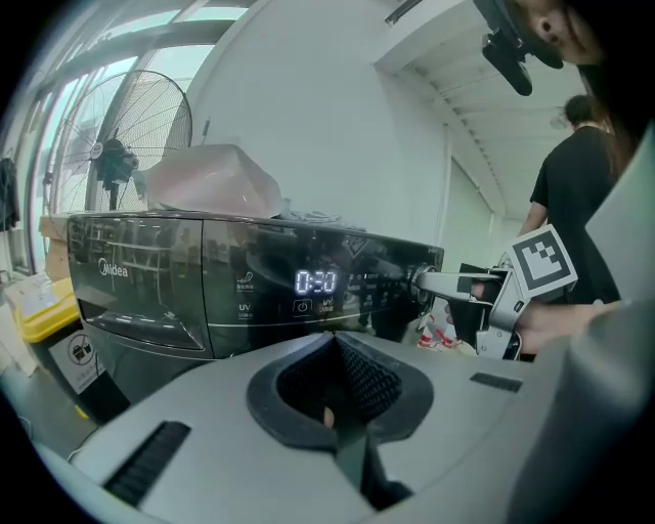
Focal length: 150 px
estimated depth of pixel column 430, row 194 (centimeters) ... 136.2
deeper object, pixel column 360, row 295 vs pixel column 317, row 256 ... pixel column 360, row 295
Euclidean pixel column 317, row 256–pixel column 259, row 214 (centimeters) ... 12.5
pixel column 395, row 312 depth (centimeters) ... 21.3
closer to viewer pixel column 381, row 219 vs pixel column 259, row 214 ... pixel column 259, row 214
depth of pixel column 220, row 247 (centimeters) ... 10.6
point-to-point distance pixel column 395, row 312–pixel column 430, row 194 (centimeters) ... 166.4
